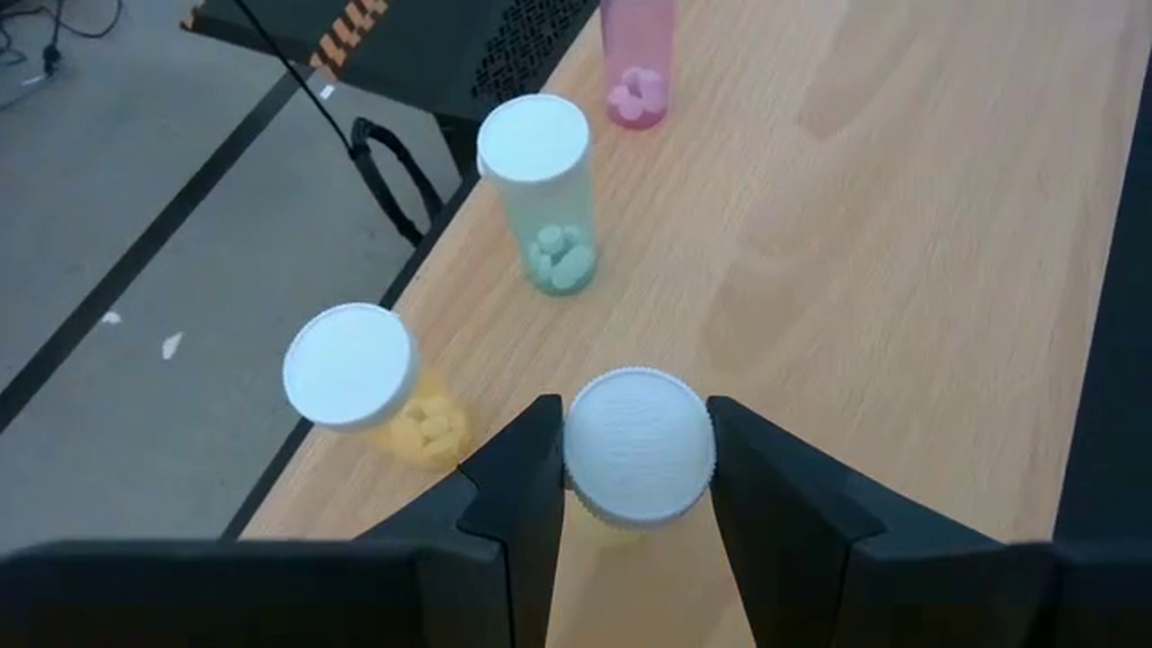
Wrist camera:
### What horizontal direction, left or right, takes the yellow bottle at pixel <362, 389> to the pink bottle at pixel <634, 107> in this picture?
right

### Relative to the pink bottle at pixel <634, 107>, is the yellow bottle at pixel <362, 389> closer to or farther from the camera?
closer

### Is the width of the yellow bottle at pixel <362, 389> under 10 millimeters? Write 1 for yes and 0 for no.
0

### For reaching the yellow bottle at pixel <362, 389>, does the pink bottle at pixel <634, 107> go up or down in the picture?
down

